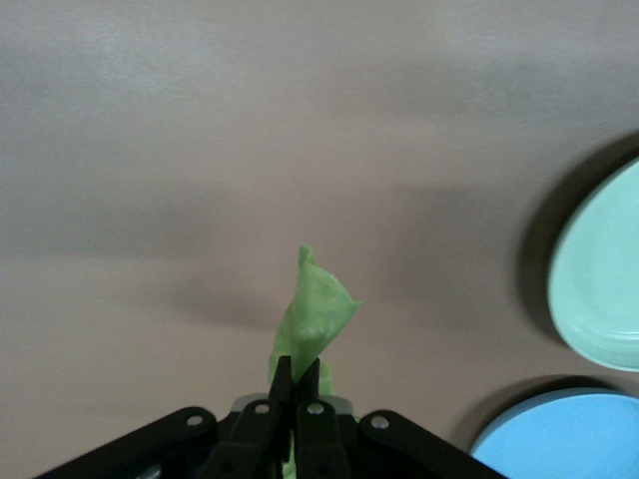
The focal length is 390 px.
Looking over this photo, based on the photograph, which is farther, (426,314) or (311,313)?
(426,314)

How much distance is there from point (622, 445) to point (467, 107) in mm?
366

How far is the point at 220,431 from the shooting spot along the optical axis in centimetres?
11.5

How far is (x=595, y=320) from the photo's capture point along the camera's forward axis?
1.046 ft

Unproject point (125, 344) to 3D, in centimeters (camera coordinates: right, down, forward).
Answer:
(-17.5, 9.0, 34.1)

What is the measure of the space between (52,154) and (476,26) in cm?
30.4

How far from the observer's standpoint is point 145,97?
0.262m

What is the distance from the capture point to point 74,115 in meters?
0.266

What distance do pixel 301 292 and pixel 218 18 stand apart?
20.1cm

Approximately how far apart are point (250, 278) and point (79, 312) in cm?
15.3

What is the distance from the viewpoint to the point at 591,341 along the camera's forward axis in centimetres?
32.1

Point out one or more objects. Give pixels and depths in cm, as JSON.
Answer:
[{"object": "lettuce", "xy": [315, 319], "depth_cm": 13.5}]

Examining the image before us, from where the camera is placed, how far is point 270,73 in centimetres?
25.6

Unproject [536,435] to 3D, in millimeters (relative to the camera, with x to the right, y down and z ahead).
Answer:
(208, 187, 373)

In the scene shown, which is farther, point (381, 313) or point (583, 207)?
point (381, 313)

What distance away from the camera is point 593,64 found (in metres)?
0.253

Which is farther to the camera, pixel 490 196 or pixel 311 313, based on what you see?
pixel 490 196

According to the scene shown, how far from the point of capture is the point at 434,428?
0.379 metres
